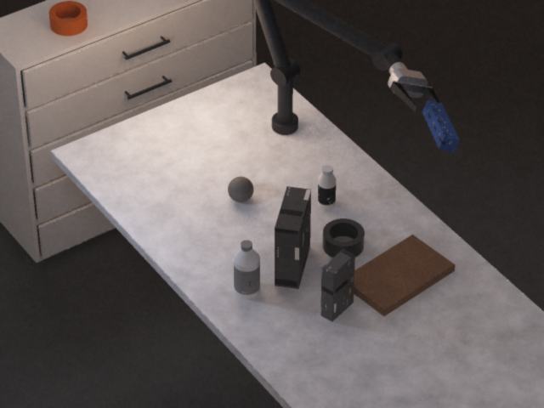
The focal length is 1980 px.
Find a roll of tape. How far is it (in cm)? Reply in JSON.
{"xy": [342, 230], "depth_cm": 527.8}
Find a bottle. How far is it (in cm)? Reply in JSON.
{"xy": [246, 271], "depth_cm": 504.5}
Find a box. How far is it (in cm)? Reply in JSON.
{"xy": [337, 285], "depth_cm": 498.0}
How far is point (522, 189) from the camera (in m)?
6.507
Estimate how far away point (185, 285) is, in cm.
514.8
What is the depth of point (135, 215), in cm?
535.4
